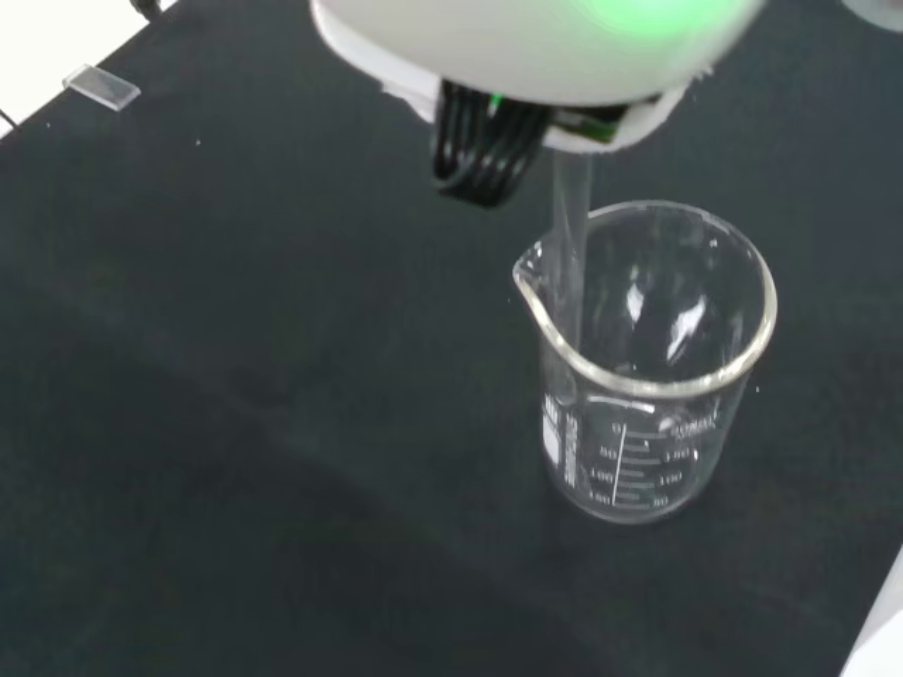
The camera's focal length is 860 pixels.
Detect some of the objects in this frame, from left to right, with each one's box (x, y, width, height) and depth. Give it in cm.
clear plastic piece: [63, 65, 78, 46], 48.1 cm
clear glass beaker: [514, 202, 263, 321], 31.7 cm

